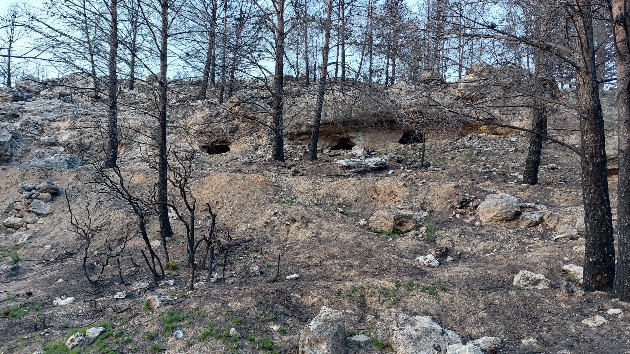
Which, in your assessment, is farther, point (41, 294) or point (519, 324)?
point (41, 294)

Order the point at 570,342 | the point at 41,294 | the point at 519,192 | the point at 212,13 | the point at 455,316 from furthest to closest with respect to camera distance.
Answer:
the point at 212,13 > the point at 519,192 > the point at 41,294 > the point at 455,316 > the point at 570,342

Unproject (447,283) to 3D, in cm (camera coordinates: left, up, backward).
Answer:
(-185, -149, -532)

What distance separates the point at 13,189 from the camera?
988 cm

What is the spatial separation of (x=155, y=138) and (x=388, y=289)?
5469 millimetres

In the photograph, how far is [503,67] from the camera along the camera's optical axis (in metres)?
5.38

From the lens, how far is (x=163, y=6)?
284 inches

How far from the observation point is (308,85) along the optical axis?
35.3ft

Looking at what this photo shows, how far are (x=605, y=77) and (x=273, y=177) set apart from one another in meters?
7.49

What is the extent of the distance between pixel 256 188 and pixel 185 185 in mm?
4352

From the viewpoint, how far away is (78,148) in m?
13.4

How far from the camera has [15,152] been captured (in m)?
12.5

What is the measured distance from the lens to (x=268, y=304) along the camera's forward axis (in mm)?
4645

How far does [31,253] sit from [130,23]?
510 centimetres

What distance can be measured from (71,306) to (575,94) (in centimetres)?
1052

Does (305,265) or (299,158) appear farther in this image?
(299,158)

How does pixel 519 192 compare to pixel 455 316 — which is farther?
pixel 519 192

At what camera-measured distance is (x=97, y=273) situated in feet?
21.3

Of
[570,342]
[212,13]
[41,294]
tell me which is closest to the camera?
[570,342]

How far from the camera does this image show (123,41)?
261 inches

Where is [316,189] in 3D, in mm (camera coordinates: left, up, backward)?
(-46, -330, -9664)

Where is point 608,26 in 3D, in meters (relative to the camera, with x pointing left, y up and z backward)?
(-3.58, 1.84, -4.63)

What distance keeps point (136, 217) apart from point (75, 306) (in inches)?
151
